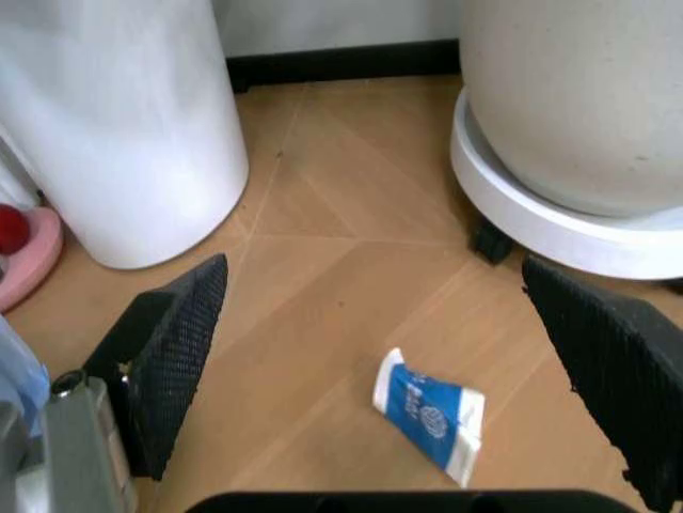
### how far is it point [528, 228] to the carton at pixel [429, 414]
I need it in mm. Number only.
229

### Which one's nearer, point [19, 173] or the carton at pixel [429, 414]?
carton at pixel [429, 414]

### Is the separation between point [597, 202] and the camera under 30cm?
No

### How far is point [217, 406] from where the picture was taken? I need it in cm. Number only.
46.8

